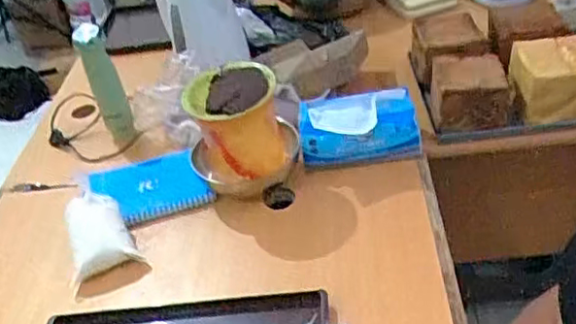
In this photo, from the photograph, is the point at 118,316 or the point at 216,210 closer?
the point at 118,316

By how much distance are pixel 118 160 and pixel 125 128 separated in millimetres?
59

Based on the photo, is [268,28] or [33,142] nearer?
[33,142]

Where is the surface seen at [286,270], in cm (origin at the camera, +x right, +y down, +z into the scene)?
(-0.2, 14.3, 81.5)

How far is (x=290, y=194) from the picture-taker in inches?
37.14

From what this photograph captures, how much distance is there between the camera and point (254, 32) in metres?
1.22

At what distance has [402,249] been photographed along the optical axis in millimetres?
836

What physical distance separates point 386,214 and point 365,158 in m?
0.12

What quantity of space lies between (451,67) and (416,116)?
0.10 m

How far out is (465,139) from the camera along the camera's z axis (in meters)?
0.98

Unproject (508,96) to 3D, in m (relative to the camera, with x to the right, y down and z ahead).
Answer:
(0.352, -0.105, 0.971)

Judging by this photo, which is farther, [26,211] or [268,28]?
[268,28]

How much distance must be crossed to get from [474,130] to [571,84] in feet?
0.54

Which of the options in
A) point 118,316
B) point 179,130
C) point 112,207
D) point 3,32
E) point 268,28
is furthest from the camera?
point 3,32

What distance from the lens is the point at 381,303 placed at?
781 millimetres

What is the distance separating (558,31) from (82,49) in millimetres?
878

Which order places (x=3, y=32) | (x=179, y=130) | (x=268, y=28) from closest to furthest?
(x=179, y=130)
(x=268, y=28)
(x=3, y=32)

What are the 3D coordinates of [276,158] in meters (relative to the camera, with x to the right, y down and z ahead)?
(-0.018, -0.005, 0.945)

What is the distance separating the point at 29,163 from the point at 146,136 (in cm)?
20.3

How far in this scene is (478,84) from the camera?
96.2cm

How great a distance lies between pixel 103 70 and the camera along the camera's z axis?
106.0 cm

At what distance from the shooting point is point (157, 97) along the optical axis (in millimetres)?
1022

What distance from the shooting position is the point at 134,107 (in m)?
1.08
